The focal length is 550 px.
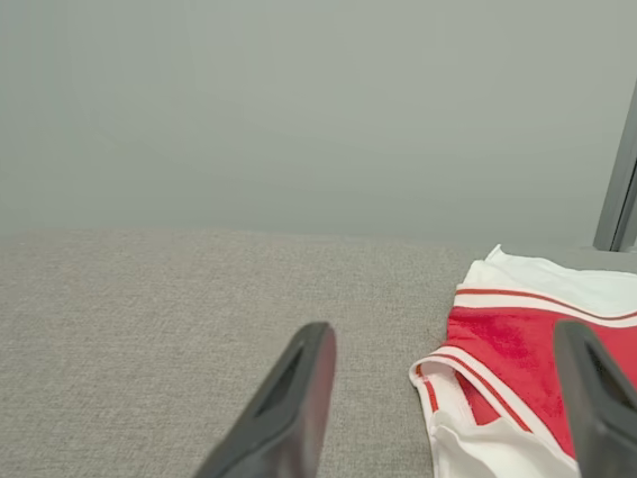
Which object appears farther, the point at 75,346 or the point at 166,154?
the point at 166,154

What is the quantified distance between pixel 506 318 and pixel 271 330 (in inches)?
5.42

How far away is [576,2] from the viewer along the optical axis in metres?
0.615

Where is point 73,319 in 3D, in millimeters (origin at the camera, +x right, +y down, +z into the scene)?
(-139, 49, 358)

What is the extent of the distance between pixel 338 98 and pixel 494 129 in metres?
0.199

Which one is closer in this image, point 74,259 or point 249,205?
point 74,259

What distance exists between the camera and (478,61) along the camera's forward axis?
2.168 ft

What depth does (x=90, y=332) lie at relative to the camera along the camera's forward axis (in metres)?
0.344

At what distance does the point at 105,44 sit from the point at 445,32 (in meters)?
0.392

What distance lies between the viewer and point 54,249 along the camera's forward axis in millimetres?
464

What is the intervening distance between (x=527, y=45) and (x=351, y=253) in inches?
15.44

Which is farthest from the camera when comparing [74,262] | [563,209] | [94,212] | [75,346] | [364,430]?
[94,212]

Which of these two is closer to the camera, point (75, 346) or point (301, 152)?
point (75, 346)

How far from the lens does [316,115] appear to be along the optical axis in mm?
720

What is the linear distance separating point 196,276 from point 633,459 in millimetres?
361

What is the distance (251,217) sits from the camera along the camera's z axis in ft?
2.600

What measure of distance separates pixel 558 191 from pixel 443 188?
16.0 cm

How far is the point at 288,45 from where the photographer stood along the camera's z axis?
2.265 feet

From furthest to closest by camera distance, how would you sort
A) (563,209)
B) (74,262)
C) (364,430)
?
(563,209) > (74,262) > (364,430)

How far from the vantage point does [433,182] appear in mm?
732

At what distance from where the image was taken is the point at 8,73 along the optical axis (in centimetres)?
75.6

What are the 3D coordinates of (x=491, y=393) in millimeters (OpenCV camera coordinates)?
(84, 76, 257)

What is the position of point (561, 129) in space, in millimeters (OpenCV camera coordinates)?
(310, -145, 675)
